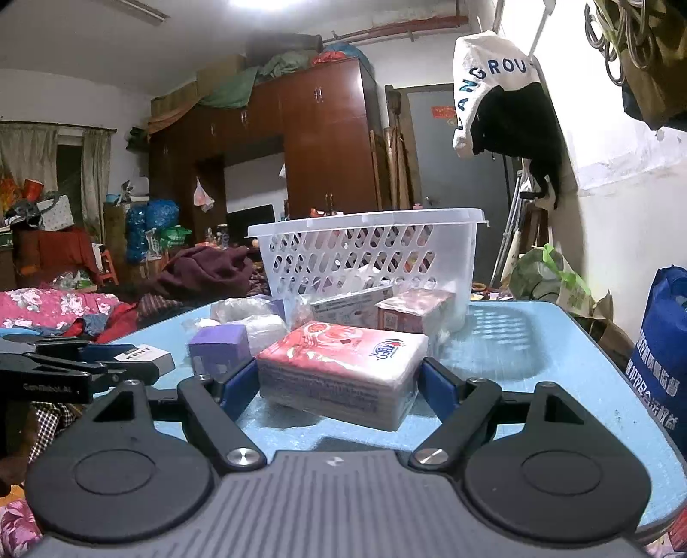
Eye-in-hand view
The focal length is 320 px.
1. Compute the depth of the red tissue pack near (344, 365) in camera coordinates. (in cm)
About 11.7 centimetres.
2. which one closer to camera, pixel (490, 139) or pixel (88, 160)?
Pixel (490, 139), it seems.
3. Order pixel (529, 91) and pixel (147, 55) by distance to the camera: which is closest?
The nearer one is pixel (529, 91).
